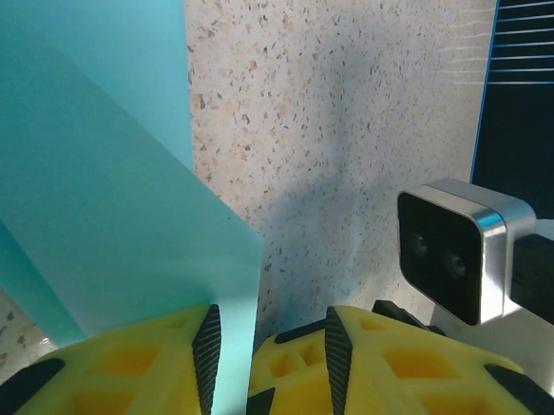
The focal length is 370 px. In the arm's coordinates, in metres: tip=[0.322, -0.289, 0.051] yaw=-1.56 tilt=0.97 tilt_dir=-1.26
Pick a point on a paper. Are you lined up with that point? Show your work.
Paper: at (121, 230)
Spot straight below the gripper: (192, 288)
Error right in the picture ≈ -0.019 m
Error up in the picture ≈ 0.022 m
Picture right, in the arm's axes = (cos(yaw), sin(yaw)) = (cos(-1.56), sin(-1.56)) = (0.011, -1.000)
Picture up, in the arm's axes = (-sin(yaw), cos(yaw)) = (1.000, 0.011)
Move = error right * picture right + error up * picture up = -0.019 * (0.011, -1.000) + 0.022 * (1.000, 0.011) = (0.022, 0.019) m
Goal = tip + move = (0.322, -0.289) + (0.022, 0.019) = (0.344, -0.270) m
Distance to move = sqrt(0.022^2 + 0.019^2) = 0.029 m
Lined up (within 0.02 m)? 0.029 >= 0.02, so no
